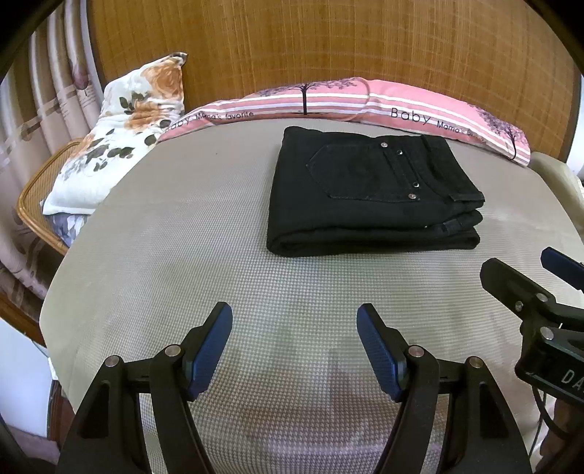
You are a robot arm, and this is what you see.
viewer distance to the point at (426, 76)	41.8 cm
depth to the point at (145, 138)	50.1 cm
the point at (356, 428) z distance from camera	12.4 cm
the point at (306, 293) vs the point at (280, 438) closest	the point at (280, 438)
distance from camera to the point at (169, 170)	38.0 cm
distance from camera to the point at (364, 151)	28.9 cm
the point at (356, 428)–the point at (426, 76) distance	76.7 cm
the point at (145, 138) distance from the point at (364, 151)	60.4 cm
